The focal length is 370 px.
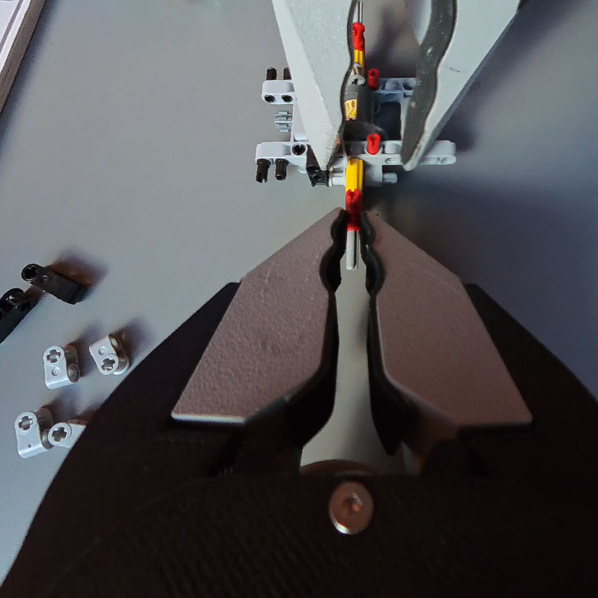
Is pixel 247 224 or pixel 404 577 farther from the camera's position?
pixel 247 224

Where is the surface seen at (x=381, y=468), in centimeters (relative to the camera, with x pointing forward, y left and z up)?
(14.9, -3.3, -6.4)

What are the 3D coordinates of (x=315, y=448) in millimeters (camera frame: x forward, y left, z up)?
(153, -8, -56)

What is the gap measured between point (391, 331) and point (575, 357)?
117mm

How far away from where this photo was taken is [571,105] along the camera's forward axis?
0.161 m

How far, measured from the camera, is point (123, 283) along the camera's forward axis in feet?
0.559

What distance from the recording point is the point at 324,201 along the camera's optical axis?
167mm

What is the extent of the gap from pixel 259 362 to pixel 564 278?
0.480ft

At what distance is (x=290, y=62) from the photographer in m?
0.109

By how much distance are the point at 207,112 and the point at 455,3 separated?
0.125 metres

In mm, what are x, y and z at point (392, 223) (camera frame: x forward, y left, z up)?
(162, -43, 35)

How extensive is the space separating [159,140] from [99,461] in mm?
154

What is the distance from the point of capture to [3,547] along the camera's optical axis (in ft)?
0.524

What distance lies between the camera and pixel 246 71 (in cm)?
18.1

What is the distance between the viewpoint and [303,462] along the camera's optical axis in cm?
15.3

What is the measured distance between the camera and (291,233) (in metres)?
0.166

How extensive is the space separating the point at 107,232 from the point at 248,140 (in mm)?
74

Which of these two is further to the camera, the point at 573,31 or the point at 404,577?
the point at 573,31

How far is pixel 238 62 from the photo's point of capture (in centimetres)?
18.2

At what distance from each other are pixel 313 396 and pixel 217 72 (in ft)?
0.581
